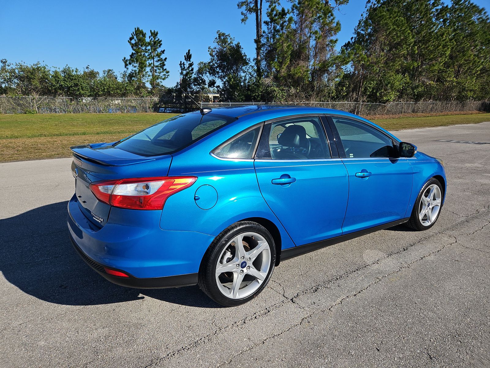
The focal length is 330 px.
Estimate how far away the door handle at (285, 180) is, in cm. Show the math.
Opposite edges: (271, 183), (295, 178)
Physical span ≈ 17.8 cm
Apparent span = √((295 − 271)² + (183 − 178)²) = 25 px
Distance from the camera = focal length × physical span / apparent span = 330 × 17.8 / 25 = 235.0 cm
